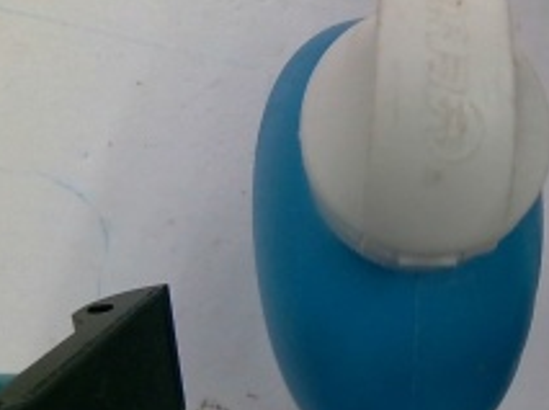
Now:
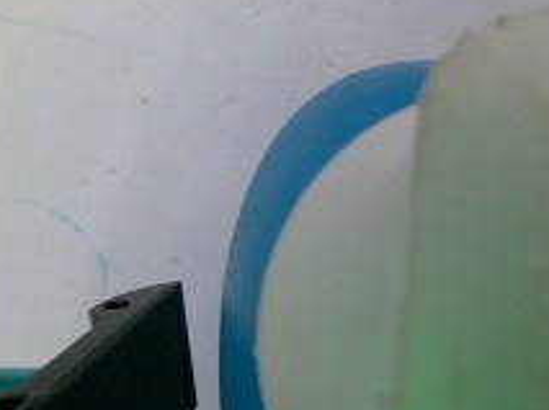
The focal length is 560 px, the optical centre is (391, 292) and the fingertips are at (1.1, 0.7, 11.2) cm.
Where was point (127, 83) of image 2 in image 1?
[122, 68]
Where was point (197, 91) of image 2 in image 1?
[185, 75]
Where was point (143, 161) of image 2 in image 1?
[138, 136]
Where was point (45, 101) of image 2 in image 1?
[47, 84]
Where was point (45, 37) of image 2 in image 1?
[46, 27]
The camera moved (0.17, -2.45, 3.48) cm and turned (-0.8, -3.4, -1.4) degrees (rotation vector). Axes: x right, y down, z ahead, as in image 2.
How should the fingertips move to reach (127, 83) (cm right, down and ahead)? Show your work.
Match in image 1: (122, 68)
Lens distortion: small
Without the rotation = (122, 68) rotated by (0.8, 3.4, 1.4) degrees = (166, 59)
Shift in x = 166 - 127 = 39 px
Pixels from centre = 166 - 391 = -225 px
Depth = (focal length * move right - pixels from centre * move ahead) / shift = (560 * 0.17 - (-225) * 3.48) / 39 = (95.2 - (-783)) / 39 = 878.2 / 39 = 22.5 cm
Right of the camera = (x - centre x) * depth / focal length = (127 - 391) * 22.5 / 560 = -10.6 cm
Down from the camera = (y - centre y) * depth / focal length = (83 - 292) * 22.5 / 560 = -8.4 cm
From the fingertips = (right, down, depth) - fingertips = (-10.6, -8.4, 22.5) - (1.1, 0.7, 11.2) = (-11.7, -9.1, 11.3) cm
Would closing now pinch that exact spot? no
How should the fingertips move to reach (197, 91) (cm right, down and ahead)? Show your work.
Match in image 1: (185, 75)
Lens distortion: small
Without the rotation = (185, 75) rotated by (0.8, 3.4, 1.4) degrees = (226, 66)
Shift in x = 226 - 197 = 29 px
Pixels from centre = 226 - 391 = -165 px
Depth = (focal length * move right - pixels from centre * move ahead) / shift = (560 * 0.17 - (-165) * 3.48) / 29 = (95.2 - (-574.2)) / 29 = 669.4 / 29 = 23.1 cm
Right of the camera = (x - centre x) * depth / focal length = (197 - 391) * 23.1 / 560 = -8.0 cm
Down from the camera = (y - centre y) * depth / focal length = (91 - 292) * 23.1 / 560 = -8.3 cm
From the fingertips = (right, down, depth) - fingertips = (-8.0, -8.3, 23.1) - (1.1, 0.7, 11.2) = (-9.1, -9.0, 11.9) cm
Would closing now pinch that exact spot? no
